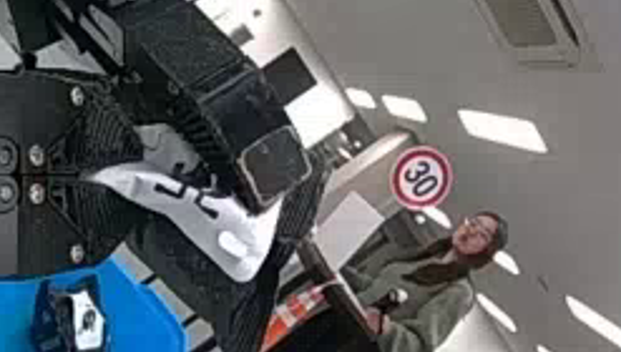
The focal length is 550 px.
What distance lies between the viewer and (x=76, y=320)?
1.575ft

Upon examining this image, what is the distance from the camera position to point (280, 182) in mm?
166

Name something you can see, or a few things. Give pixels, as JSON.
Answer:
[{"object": "round red-rimmed sign", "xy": [421, 179]}]

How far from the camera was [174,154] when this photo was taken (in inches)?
6.50

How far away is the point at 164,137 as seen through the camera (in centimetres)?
16.6

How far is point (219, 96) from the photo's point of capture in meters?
0.158

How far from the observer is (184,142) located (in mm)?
167

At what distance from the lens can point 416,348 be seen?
217.6 centimetres
